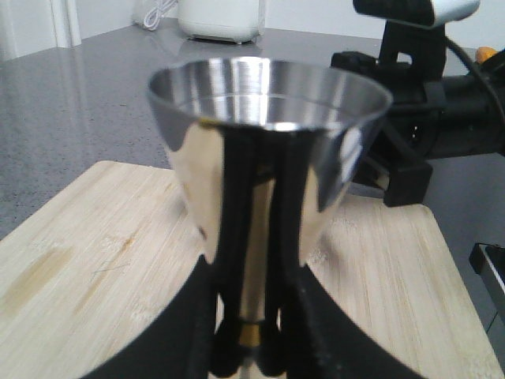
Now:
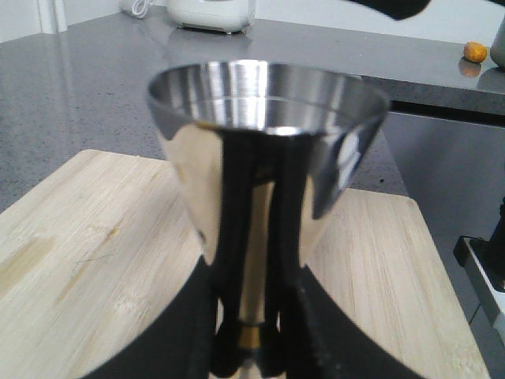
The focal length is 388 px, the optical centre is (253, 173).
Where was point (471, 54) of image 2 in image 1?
[483, 58]
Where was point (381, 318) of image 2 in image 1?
[397, 328]
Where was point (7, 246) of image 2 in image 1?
[27, 257]
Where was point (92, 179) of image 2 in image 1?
[108, 190]
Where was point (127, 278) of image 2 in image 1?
[143, 287]
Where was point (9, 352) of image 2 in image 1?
[30, 361]
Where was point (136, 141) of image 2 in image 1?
[149, 152]
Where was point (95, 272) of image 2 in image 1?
[112, 281]
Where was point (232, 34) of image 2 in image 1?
[242, 44]
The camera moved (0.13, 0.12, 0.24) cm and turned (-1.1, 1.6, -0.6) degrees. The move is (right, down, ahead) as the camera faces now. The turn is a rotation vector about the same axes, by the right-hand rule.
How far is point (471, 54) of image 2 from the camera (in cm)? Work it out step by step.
Match in image 1: (483, 58)
Lens distortion: small
Without the rotation = (483, 58) rotated by (1.1, -1.6, 0.6) degrees = (471, 54)
Disparity in x = 471 - 471 = 0 px, too small to triangulate
Depth by eye: about 97.0 cm
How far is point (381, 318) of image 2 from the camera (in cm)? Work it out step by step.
Match in image 1: (397, 328)
Lens distortion: small
Without the rotation = (397, 328) rotated by (1.1, -1.6, 0.6) degrees = (382, 319)
Disparity in x = 382 - 381 = 1 px, too small to triangulate
Depth by eye: about 20.2 cm
